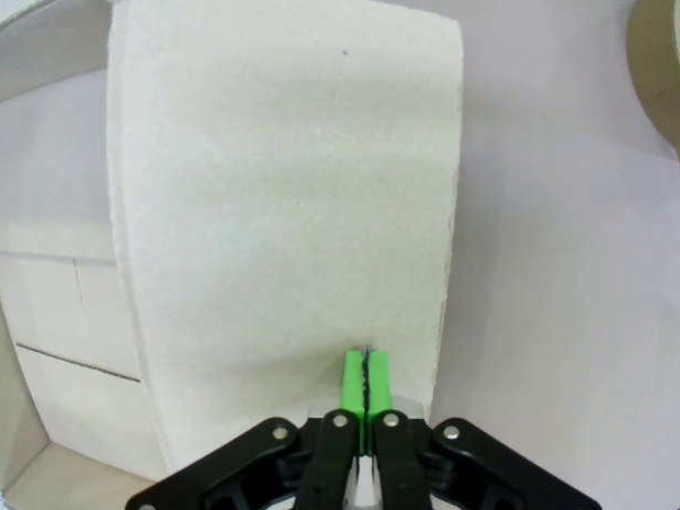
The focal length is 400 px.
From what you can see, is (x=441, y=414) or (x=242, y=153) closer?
(x=242, y=153)

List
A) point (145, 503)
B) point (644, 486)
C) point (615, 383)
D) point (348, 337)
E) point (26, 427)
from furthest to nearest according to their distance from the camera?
1. point (26, 427)
2. point (644, 486)
3. point (615, 383)
4. point (348, 337)
5. point (145, 503)

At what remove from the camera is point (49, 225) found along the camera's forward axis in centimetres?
22.8

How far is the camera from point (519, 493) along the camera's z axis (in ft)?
0.228

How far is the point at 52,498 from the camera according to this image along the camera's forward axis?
24.1 centimetres

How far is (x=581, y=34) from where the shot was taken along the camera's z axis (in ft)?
0.532

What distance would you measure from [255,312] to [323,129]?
61 millimetres

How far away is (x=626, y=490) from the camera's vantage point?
24.4 centimetres

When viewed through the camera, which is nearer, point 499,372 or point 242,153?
point 242,153

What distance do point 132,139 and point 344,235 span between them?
0.241 ft

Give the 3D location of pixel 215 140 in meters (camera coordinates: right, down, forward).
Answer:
(-0.036, -0.033, 0.106)

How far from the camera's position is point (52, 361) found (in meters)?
0.268

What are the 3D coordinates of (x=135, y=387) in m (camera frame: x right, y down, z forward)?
(-0.157, 0.100, 0.259)

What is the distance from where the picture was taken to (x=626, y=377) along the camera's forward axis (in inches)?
8.43

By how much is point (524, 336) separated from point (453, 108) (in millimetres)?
158

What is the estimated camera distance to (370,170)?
0.117 m

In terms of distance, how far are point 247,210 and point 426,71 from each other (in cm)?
6.9
